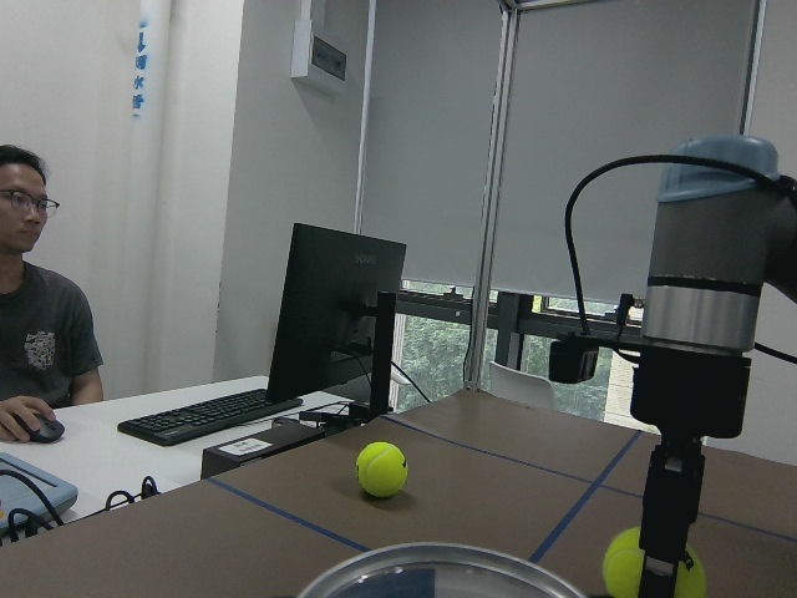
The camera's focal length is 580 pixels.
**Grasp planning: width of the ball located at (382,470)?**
about 6.1 centimetres

